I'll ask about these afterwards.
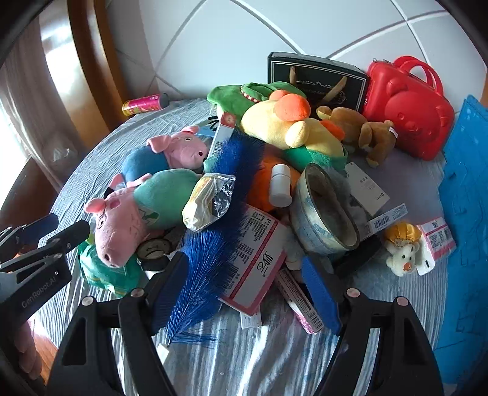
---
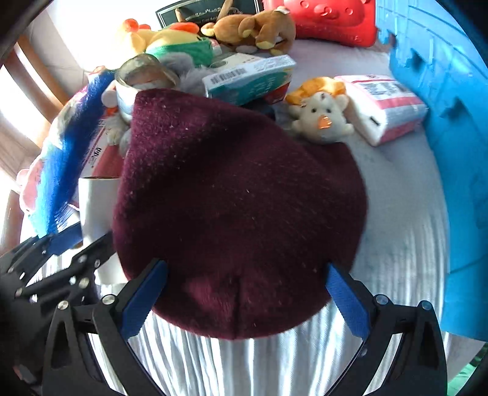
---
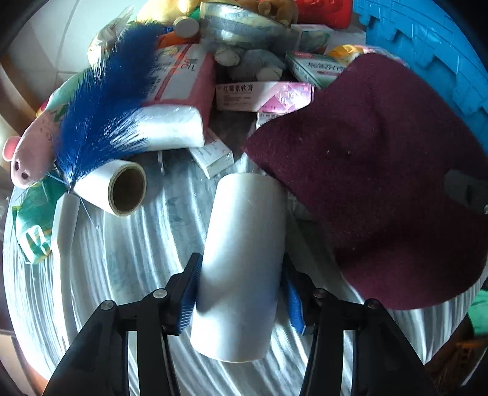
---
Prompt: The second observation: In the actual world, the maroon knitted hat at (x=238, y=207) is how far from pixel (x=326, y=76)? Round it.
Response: 29 cm

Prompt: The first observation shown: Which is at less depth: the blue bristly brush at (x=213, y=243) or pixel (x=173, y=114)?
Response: The blue bristly brush at (x=213, y=243) is nearer the lens.

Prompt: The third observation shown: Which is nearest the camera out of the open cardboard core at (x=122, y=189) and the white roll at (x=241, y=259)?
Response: The white roll is nearer.

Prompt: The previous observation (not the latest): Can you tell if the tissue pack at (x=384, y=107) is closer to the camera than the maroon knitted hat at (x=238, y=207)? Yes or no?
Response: no

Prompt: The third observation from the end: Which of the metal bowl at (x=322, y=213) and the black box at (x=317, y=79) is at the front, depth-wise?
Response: the metal bowl

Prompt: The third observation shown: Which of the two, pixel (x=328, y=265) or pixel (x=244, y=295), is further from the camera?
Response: Pixel (x=328, y=265), by depth.

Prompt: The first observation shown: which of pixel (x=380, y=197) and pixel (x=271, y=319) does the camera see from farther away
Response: Pixel (x=380, y=197) is further away.

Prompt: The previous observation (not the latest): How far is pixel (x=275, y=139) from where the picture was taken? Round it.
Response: Estimated at 12 cm.

